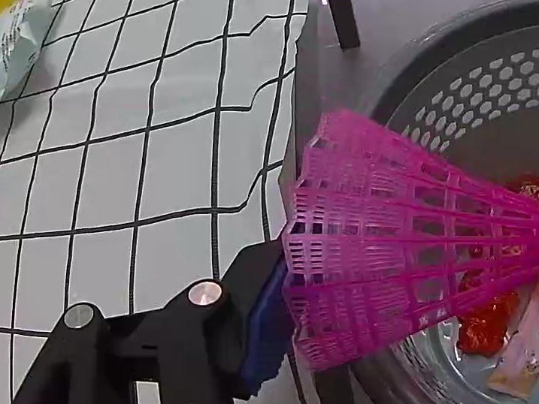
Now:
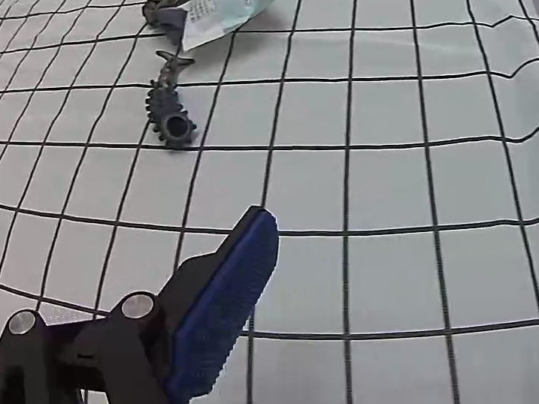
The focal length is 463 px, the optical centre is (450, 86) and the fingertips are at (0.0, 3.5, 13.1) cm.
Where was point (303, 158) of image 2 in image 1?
[40, 248]
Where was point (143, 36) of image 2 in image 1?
out of view
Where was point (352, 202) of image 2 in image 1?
[70, 299]
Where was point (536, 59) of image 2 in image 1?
[270, 81]
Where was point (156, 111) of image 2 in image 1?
out of view
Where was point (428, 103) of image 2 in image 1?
[149, 164]
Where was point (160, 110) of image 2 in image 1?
out of view
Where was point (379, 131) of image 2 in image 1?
[99, 209]
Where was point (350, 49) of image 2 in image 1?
[94, 102]
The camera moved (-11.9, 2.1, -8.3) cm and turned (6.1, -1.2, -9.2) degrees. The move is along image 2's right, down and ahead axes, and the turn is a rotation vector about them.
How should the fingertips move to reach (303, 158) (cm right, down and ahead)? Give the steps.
Same point in image 1: (40, 248)
Lens distortion: too large to triangulate
Depth by eye ≈ 21.5 cm
Right of the camera ≈ -7.1 cm
Down from the camera ≈ 3.5 cm
Offset = (right, down, depth) - fingertips = (-7.1, 3.5, 21.5) - (0.0, 3.5, 13.1) = (-7.1, 0.0, 8.4) cm
Between the fingers? no
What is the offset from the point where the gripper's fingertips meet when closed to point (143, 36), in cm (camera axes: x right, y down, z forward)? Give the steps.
Same point in image 1: out of view, so can't triangulate
Depth by eye ≈ 26.8 cm
Right of the camera ≈ -21.2 cm
Down from the camera ≈ -3.5 cm
Offset = (right, down, depth) - fingertips = (-21.2, -3.5, 26.8) - (0.0, 3.5, 13.1) = (-21.2, -7.0, 13.7) cm
Between the fingers? no
